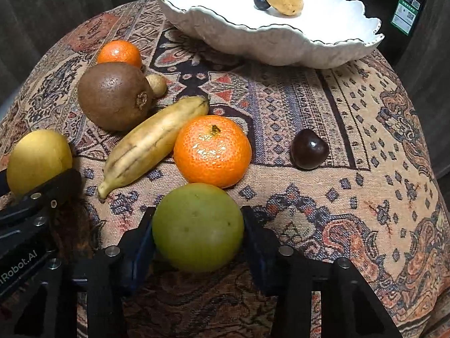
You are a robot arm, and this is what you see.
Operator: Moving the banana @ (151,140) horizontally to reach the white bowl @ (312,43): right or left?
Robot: right
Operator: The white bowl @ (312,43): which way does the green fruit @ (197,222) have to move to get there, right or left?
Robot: right
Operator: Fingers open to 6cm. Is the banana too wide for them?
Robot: no
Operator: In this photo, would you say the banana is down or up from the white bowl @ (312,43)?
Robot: down
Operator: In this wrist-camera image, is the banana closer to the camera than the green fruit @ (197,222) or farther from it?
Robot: farther
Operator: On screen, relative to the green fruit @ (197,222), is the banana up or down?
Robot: up
